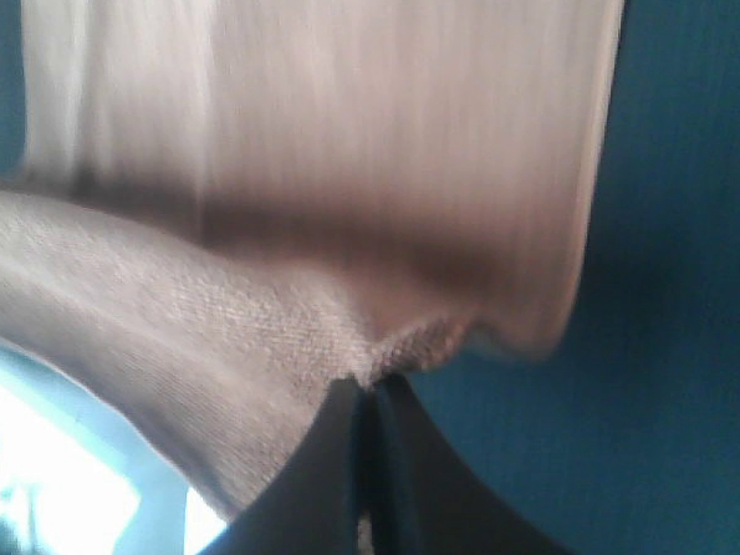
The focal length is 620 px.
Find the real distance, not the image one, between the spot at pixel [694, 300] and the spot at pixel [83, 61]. 29.3 cm
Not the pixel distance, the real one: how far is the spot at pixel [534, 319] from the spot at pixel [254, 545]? 15.2 cm
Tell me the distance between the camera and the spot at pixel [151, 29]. 27.8 cm
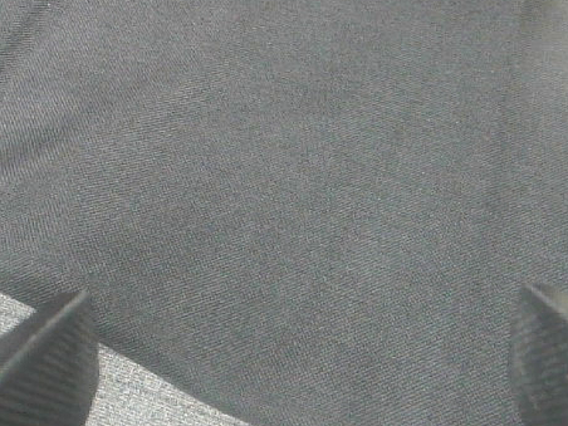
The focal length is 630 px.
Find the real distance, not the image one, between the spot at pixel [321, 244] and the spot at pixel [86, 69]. 18.9 cm
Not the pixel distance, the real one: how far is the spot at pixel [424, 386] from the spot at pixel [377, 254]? 7.4 cm
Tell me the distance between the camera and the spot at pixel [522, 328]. 11.6 cm
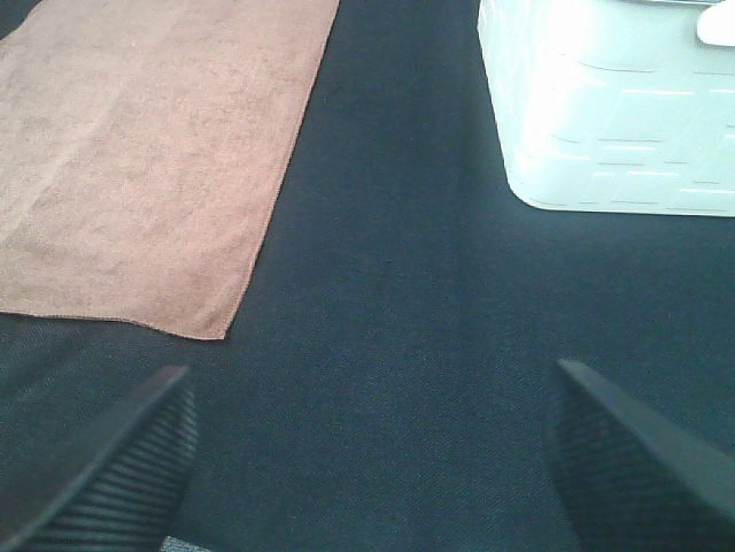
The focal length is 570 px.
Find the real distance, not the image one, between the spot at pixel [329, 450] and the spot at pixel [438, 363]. 9.4 cm
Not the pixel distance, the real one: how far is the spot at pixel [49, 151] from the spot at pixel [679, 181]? 51.7 cm
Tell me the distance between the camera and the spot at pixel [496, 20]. 54.3 cm
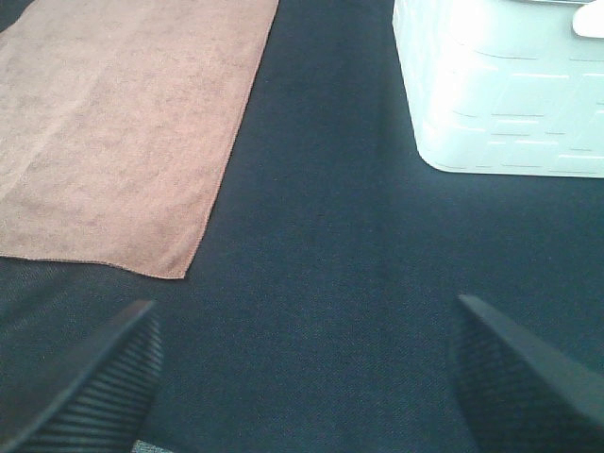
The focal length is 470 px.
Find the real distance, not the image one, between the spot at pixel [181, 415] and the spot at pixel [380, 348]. 15.3 cm
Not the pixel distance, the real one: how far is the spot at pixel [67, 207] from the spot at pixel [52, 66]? 22.6 cm
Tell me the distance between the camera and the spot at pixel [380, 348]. 36.6 cm
